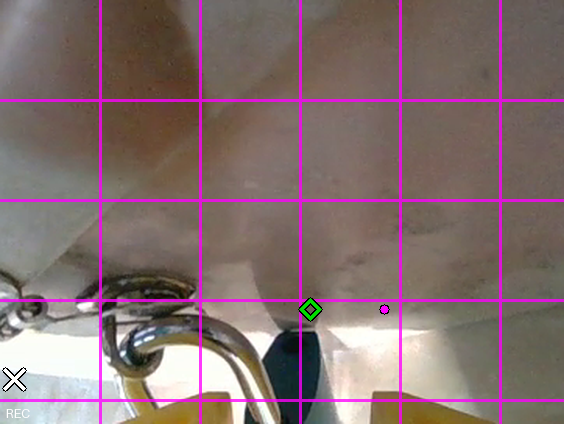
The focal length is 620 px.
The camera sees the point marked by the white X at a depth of 362 mm.
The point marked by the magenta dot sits 104 mm from the camera.
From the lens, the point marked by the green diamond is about 107 mm away.
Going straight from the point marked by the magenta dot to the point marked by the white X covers 321 mm.
